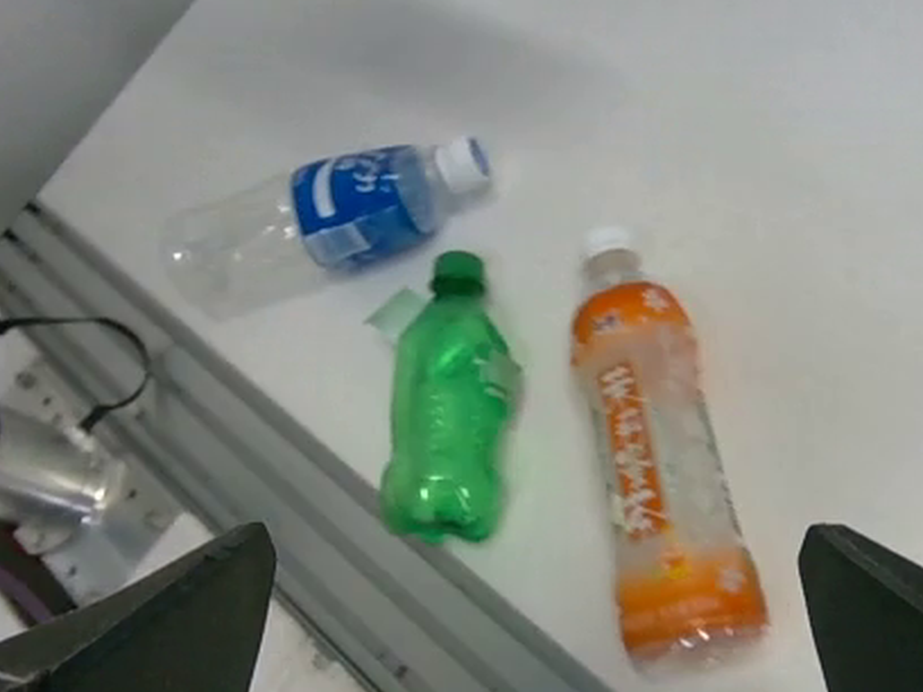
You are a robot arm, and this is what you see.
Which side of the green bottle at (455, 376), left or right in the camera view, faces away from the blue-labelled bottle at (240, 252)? right
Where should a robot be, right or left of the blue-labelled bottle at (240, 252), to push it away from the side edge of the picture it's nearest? left
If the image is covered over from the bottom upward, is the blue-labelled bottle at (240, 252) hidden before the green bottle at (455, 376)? no
